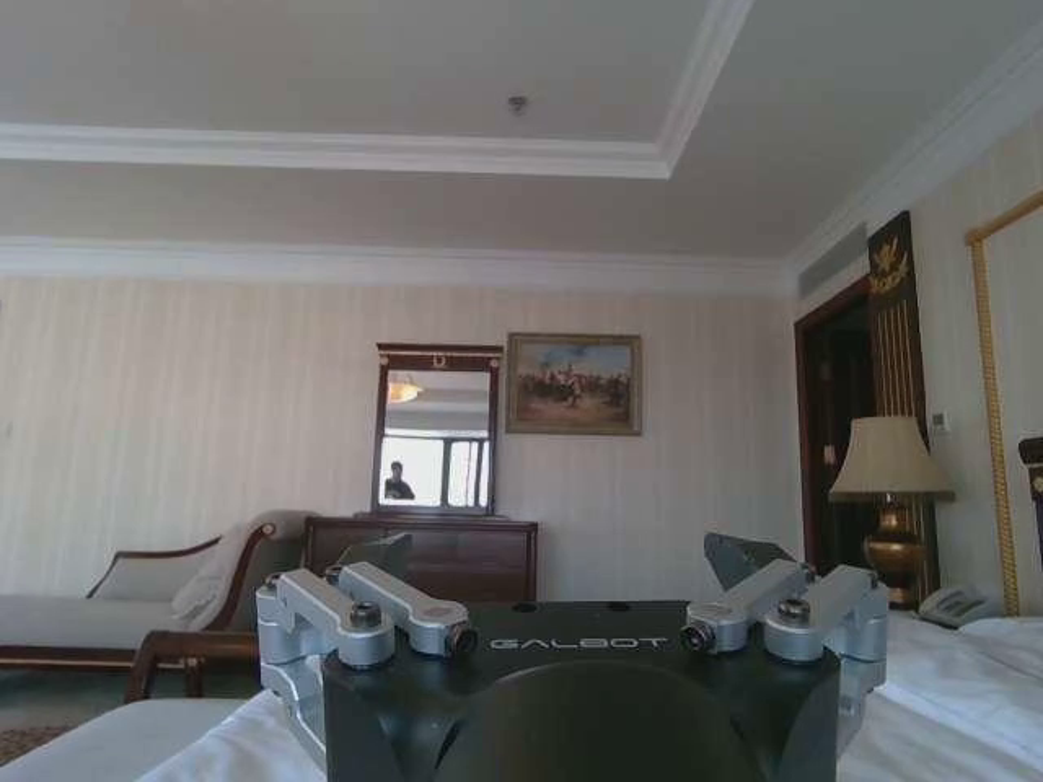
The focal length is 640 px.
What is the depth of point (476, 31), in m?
2.32
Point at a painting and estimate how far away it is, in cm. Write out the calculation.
Location: (572, 383)
Opposite edges: (505, 383), (640, 385)
Size in pixels = sqrt((640 - 505)^2 + (385 - 383)^2) = 135 px
Physical size: about 81.6 cm
Depth = focal length * physical size / size in pixels = 640 * 81.6 / 135 = 386.8 cm
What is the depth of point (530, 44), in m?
2.38
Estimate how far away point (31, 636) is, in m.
2.86
